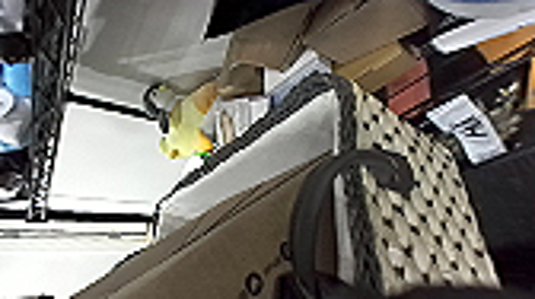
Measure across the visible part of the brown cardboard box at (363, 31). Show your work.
Real size ~ 13.7 cm
Endpoints: (307, 31), (409, 31)
Apparent size = 409 - 307 = 102 px
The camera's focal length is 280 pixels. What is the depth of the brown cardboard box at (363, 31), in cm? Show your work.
Depth = focal length * real size / apparent size = 280 * 13.7 / 102 = 37.6 cm
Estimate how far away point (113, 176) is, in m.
1.378
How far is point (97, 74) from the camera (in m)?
0.779
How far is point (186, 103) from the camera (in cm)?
79.1
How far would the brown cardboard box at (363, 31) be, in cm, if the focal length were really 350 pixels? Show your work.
Depth = focal length * real size / apparent size = 350 * 13.7 / 102 = 47.0 cm
